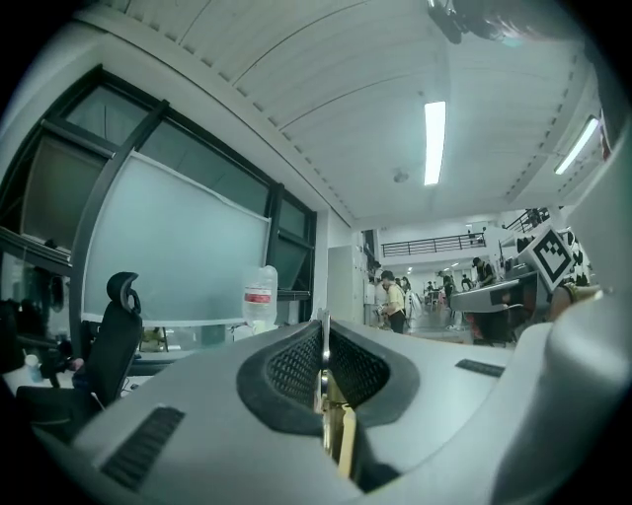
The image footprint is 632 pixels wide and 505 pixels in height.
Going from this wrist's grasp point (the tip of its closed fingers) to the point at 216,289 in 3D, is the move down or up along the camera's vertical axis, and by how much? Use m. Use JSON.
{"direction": "down", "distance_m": 0.304}

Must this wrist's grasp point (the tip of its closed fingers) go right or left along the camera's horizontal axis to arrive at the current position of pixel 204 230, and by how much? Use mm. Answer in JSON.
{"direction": "left", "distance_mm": 1013}

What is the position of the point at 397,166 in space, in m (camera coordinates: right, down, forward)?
(1.117, -1.198, 1.802)

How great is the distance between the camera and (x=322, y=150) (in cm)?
170.1

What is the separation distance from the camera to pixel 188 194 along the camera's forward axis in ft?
3.26

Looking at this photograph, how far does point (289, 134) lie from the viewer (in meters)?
1.47

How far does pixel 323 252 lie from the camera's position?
2.40 meters

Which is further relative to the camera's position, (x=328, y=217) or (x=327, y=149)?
(x=328, y=217)

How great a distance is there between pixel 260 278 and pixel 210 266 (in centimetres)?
58.4

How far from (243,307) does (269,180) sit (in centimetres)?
158.8

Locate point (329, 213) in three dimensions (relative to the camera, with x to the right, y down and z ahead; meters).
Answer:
(0.195, -0.661, 2.591)

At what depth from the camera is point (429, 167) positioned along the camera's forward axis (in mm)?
1337

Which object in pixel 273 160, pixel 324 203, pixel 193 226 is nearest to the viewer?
pixel 193 226

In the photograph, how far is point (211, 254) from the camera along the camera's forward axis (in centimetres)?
118.6

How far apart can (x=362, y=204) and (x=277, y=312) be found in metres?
2.53

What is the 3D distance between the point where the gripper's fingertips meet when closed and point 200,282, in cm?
142.1

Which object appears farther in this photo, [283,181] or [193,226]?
[283,181]

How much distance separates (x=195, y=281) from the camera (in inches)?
40.63

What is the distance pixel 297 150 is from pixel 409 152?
1.44 metres

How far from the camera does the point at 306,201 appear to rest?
94.51 inches

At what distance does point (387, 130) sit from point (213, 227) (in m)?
2.08

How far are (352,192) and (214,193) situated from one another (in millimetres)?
2128

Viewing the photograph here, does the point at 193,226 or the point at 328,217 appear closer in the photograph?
the point at 193,226

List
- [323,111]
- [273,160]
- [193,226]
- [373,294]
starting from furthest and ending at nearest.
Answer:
[373,294] → [273,160] → [323,111] → [193,226]

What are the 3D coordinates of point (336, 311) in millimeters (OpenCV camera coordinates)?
(256, 868, 2039)

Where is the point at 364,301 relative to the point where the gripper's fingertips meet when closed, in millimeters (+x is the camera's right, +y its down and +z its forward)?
(795, 822, 2329)

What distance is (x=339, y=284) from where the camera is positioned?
2.13 metres
